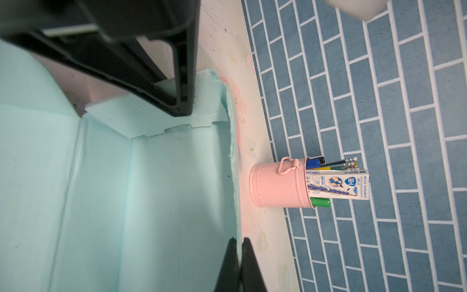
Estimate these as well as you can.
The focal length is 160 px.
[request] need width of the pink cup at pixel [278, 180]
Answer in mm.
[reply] 112 millimetres
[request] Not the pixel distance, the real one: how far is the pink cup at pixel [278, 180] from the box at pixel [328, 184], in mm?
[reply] 93 millimetres
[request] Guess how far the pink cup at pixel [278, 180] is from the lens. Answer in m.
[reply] 0.325 metres
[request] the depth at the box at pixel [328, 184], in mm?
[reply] 312 millimetres
